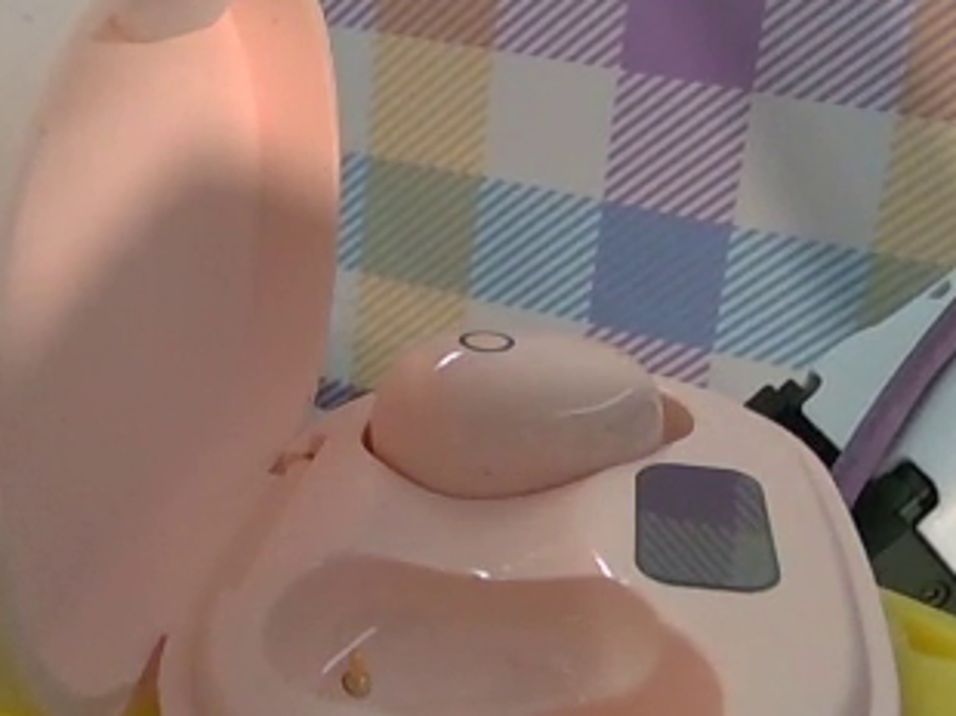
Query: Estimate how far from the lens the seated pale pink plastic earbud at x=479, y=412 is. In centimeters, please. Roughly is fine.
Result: 8 centimeters
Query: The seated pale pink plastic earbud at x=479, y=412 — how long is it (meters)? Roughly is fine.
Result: 0.02 meters
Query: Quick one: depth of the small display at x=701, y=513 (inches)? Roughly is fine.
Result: 3 inches
